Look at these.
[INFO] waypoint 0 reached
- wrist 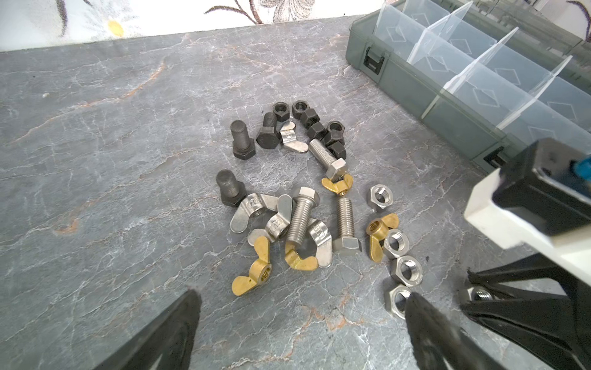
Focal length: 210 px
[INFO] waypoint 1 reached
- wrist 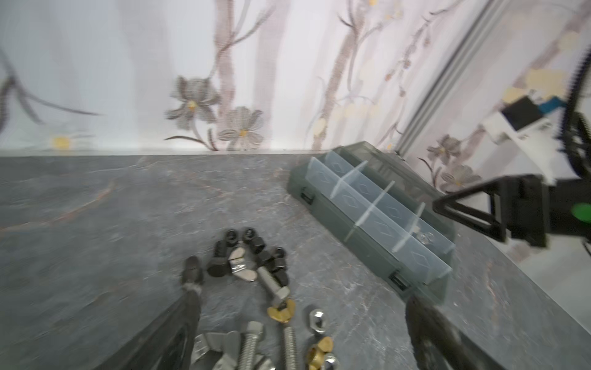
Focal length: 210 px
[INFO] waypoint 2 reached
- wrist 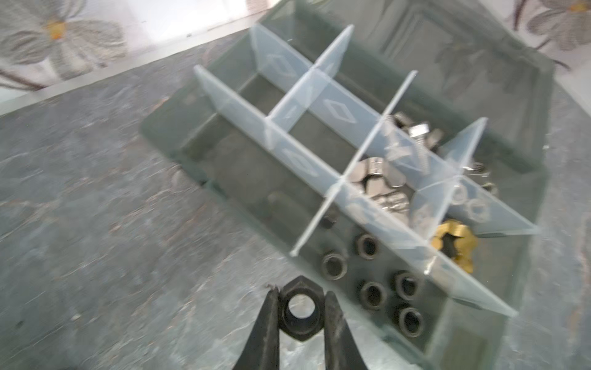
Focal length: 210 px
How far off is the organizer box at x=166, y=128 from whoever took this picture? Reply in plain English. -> The organizer box at x=166, y=128 sits about 0.172 metres away.
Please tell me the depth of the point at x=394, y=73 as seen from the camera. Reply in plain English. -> It's about 0.203 metres away.
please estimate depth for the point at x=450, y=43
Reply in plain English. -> Roughly 0.285 metres from the viewpoint.
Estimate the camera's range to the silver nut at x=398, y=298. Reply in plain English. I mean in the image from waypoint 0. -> Maybe 0.186 metres.
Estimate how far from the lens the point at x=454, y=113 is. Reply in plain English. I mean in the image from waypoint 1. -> Estimated at 0.646 metres.
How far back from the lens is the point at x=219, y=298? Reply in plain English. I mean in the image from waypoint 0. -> Around 0.176 metres.
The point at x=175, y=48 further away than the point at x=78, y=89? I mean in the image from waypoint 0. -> yes
